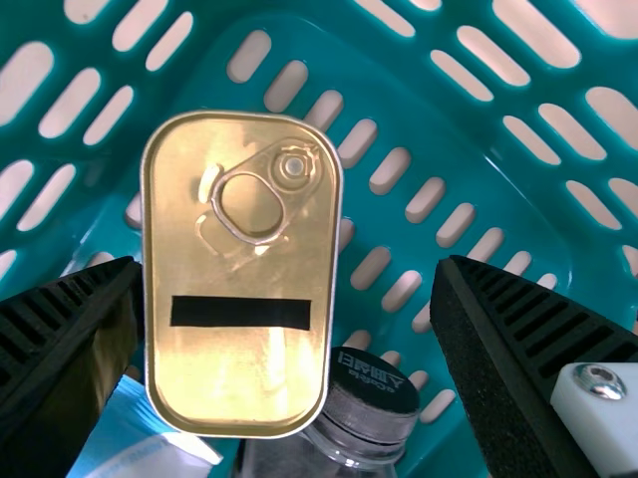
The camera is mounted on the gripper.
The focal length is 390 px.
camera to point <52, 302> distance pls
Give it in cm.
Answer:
About 9.2 cm
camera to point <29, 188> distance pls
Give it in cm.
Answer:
About 11.1 cm
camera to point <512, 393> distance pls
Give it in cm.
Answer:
About 6.9 cm
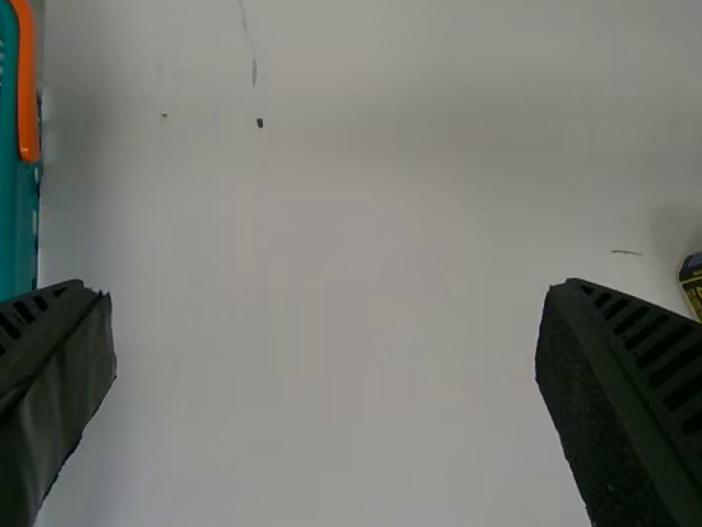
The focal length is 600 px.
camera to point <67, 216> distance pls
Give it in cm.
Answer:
About 34.4 cm
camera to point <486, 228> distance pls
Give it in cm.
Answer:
About 38.2 cm
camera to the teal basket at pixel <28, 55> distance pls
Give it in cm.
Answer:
About 29.5 cm
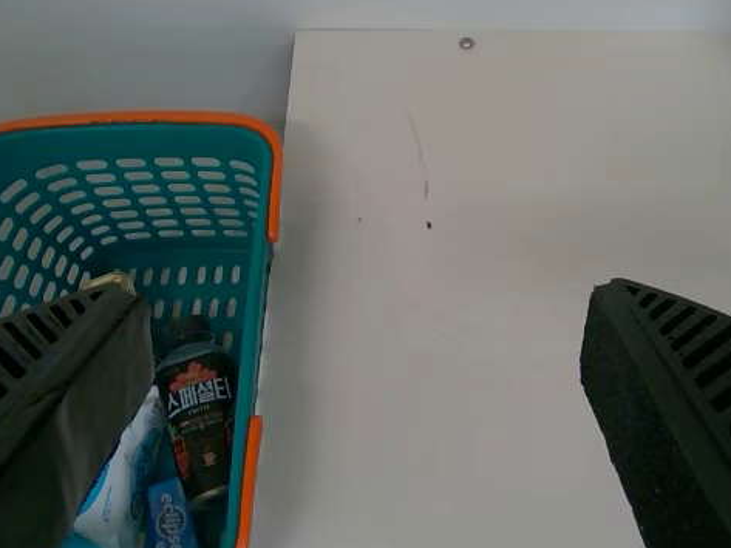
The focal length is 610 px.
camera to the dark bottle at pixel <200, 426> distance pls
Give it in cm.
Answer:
About 51.2 cm
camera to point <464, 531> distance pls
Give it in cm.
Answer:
About 40.3 cm
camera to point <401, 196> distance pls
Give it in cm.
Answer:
About 51.1 cm
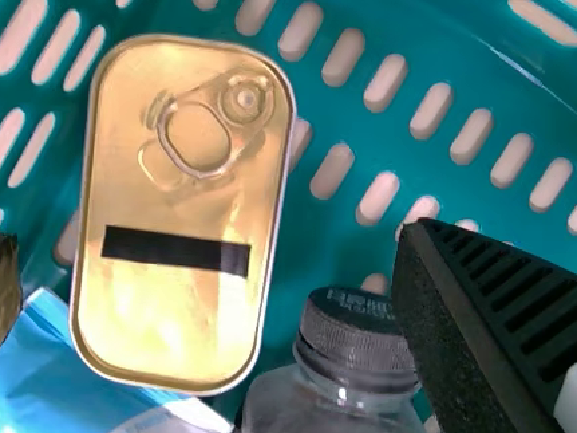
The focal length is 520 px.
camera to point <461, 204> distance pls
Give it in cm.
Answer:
About 20.3 cm
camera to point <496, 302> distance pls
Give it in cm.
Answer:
About 9.2 cm
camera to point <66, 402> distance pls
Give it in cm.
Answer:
About 16.3 cm
